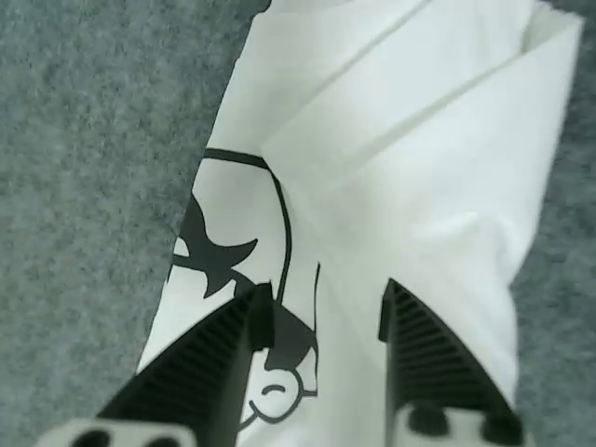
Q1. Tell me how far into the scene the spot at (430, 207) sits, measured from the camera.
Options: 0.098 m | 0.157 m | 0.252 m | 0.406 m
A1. 0.157 m

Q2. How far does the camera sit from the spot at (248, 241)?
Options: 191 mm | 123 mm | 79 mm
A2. 191 mm

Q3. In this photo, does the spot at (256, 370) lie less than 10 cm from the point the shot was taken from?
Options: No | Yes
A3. No

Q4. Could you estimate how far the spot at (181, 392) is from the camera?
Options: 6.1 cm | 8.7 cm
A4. 8.7 cm

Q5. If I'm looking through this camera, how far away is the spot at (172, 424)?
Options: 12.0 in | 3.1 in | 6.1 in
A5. 3.1 in

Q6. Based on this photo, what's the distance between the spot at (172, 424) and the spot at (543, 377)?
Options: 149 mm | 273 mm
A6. 149 mm

